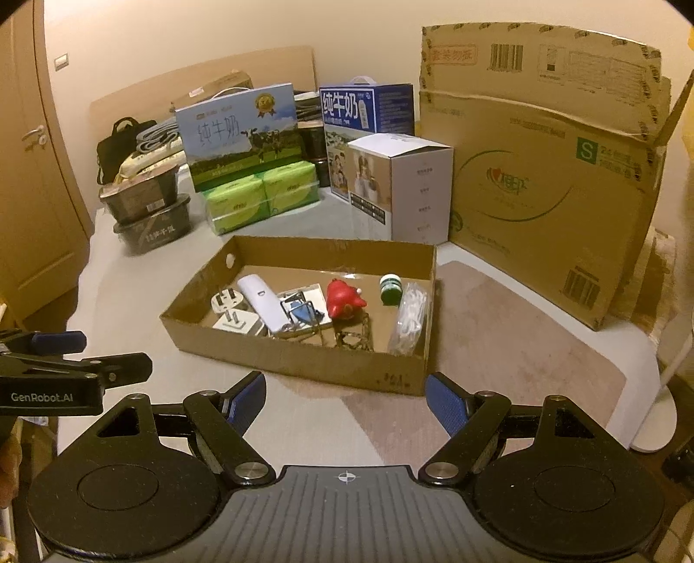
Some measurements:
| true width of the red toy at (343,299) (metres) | 0.046 |
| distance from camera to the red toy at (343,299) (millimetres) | 413 |
